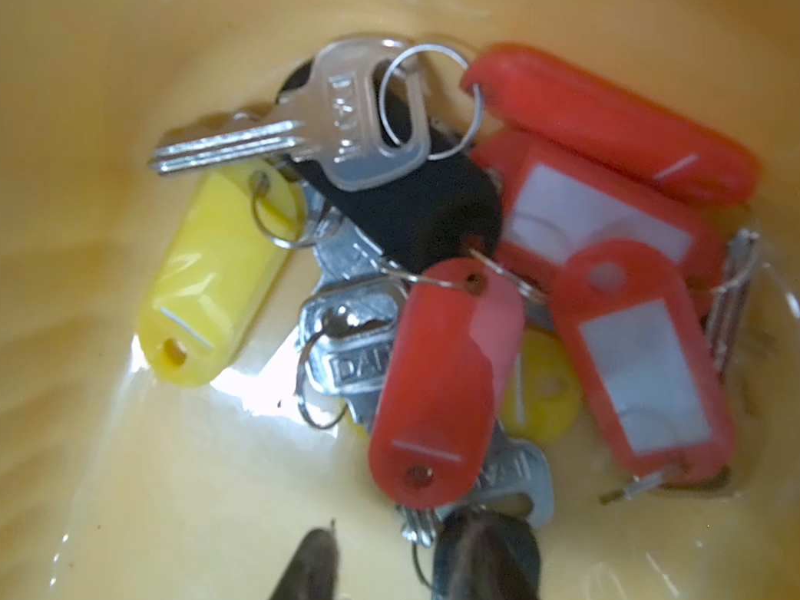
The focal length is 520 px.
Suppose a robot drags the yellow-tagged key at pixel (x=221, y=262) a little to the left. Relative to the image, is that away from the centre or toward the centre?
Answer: Away from the centre.
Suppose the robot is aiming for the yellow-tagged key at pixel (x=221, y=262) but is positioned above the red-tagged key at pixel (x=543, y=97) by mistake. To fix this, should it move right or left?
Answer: Left.
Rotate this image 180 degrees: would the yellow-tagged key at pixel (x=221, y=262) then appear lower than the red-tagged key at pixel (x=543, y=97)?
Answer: No.
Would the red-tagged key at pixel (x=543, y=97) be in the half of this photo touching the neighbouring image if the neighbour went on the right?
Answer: Yes.
